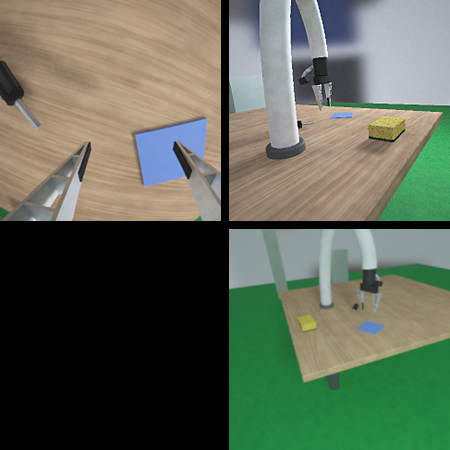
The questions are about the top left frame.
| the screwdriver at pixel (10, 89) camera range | 13.4 cm |
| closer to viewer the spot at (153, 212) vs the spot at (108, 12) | the spot at (108, 12) |
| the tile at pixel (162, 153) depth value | 17.7 cm |
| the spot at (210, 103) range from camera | 15.3 cm |
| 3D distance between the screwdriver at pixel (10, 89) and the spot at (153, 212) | 31.1 cm |
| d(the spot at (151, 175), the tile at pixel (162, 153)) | 4.0 cm |
